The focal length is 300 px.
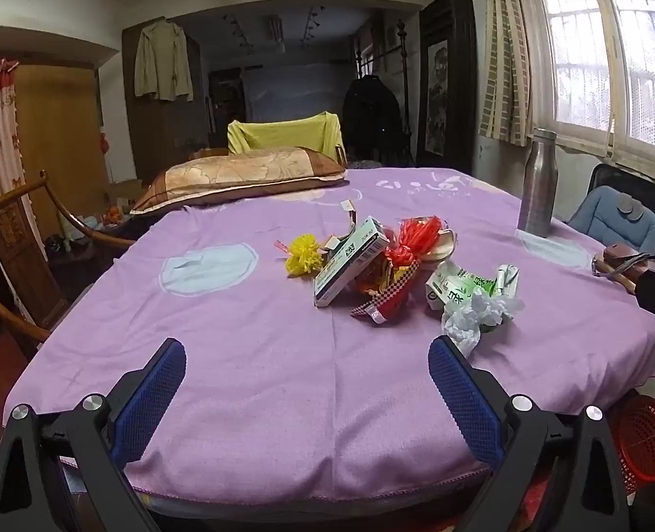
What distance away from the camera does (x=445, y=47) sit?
61.50 inches

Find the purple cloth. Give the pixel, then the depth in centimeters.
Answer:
[259,381], 23.3 centimeters

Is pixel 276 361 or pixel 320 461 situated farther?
pixel 276 361

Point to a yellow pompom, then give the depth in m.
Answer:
(305, 259), 0.377 m

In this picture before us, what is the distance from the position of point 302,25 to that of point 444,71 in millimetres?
2739

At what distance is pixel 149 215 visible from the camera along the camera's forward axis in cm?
66.8

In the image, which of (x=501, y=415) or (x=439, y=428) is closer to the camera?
(x=501, y=415)

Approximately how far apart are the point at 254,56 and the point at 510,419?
5719 millimetres

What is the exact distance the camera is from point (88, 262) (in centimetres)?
133.5

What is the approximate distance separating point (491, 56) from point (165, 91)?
233.5 cm

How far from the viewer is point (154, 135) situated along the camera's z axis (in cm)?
203.1

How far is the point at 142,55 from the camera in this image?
1606 millimetres

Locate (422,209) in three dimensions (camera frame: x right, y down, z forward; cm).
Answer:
(20.9, -12.2, 62.1)

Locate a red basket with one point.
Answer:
(645, 438)

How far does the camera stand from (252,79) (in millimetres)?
4421

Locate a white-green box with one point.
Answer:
[348,259]

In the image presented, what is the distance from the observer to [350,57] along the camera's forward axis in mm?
4221

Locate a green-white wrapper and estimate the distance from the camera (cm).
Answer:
[466, 286], 28.5 cm

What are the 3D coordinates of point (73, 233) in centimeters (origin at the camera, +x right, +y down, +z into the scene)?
(-176.6, -21.3, 151.5)

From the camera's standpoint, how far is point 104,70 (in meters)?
1.612

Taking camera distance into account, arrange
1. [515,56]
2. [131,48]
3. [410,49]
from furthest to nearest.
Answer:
[410,49] > [131,48] > [515,56]

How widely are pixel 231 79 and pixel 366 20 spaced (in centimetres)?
261.9

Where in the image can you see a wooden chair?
[2, 256]
